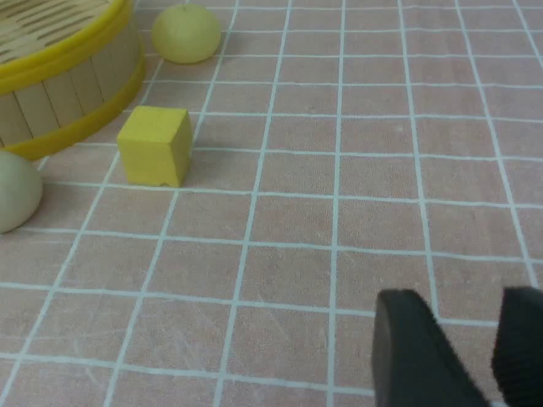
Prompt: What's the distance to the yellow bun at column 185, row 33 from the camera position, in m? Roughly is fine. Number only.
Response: 0.43

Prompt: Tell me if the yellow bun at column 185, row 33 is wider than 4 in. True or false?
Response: False.

